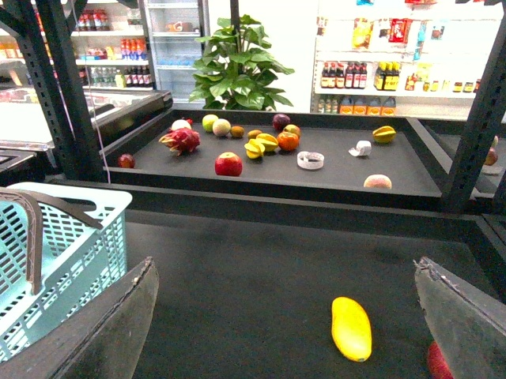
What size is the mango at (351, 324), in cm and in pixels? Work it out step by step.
True span ~ 10.6 cm
Opposite edges: (351, 298), (351, 360)
Span in pixels = 360 - 298 = 62 px
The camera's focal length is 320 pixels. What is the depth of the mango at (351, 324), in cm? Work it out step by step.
Depth = focal length * true span / span in pixels = 320 * 10.6 / 62 = 54.7 cm
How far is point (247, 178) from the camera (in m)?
0.921
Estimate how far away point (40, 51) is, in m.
0.786
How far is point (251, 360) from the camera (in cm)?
52.1
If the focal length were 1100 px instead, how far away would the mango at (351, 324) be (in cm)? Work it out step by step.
Depth = focal length * true span / span in pixels = 1100 * 10.6 / 62 = 188.1 cm
